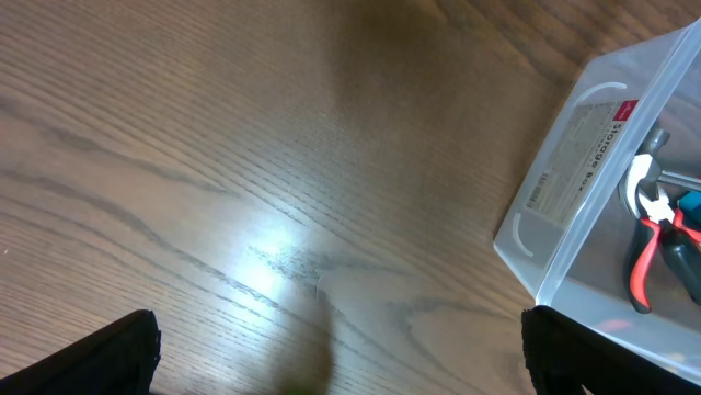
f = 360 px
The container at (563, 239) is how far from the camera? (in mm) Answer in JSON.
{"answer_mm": 191}
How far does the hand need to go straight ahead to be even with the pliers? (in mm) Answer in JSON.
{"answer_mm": 171}
